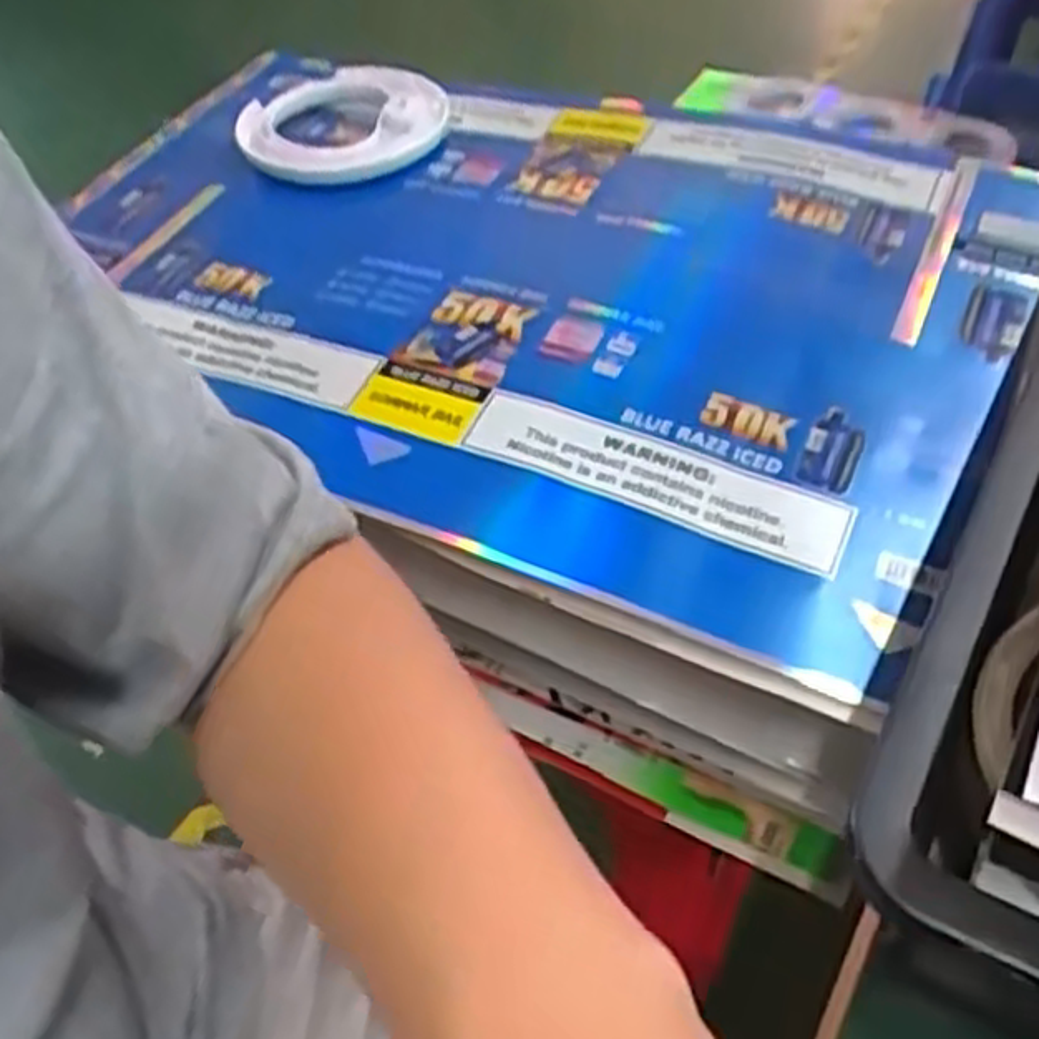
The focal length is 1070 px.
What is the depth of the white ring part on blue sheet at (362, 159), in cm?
68.3
